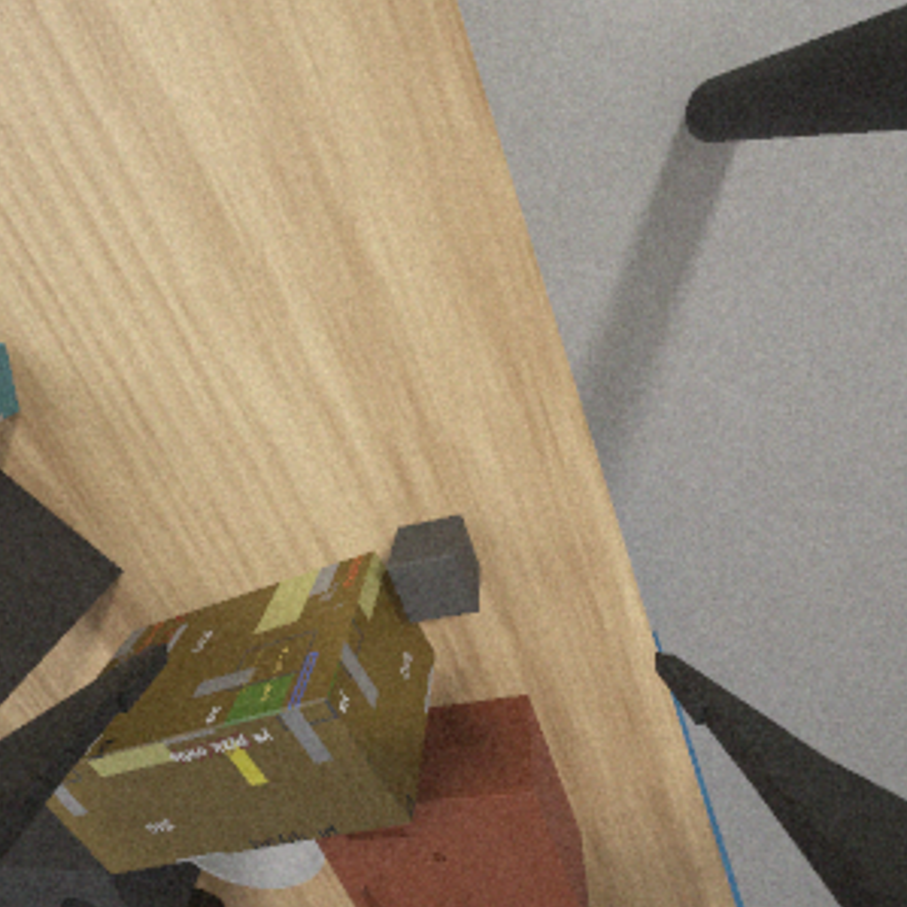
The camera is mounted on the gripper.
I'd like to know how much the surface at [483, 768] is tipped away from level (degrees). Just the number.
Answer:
90
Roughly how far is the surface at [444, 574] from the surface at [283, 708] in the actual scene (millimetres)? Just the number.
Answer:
73
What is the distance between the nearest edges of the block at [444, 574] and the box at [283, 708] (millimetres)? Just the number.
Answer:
11
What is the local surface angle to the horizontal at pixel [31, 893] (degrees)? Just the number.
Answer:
0
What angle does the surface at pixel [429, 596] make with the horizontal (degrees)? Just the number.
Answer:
0
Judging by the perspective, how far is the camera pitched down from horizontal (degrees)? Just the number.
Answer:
63
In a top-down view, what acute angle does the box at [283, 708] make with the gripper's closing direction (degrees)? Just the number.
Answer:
27
